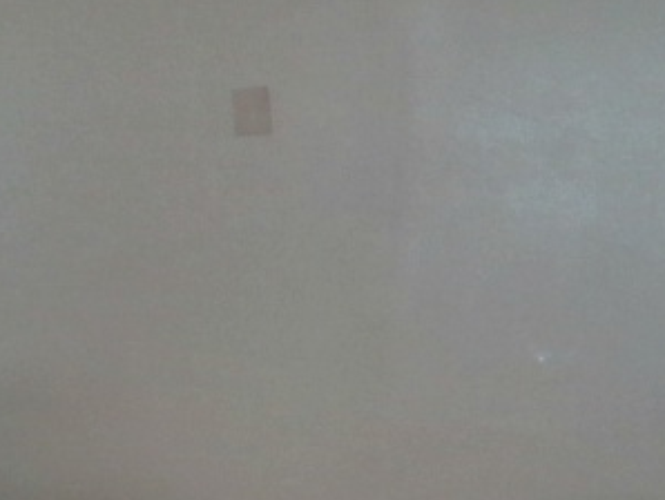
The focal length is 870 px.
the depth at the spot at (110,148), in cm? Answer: In this image, the depth of the spot at (110,148) is roughly 54.3 cm.
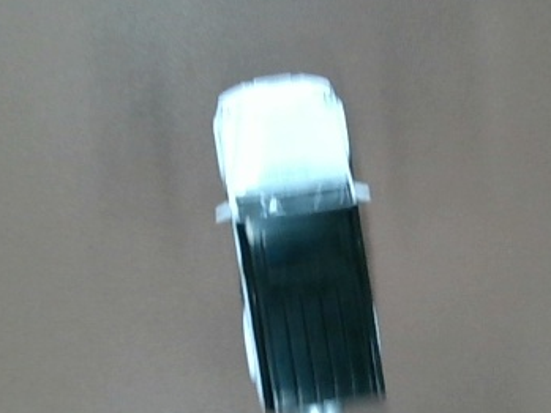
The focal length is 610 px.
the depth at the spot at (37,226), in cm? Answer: In this image, the depth of the spot at (37,226) is roughly 25.3 cm.
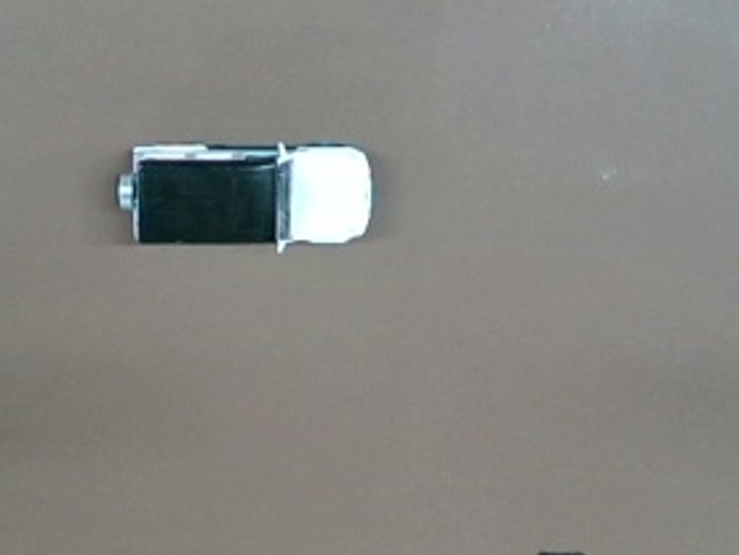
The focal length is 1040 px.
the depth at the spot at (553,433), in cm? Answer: In this image, the depth of the spot at (553,433) is roughly 61.3 cm.
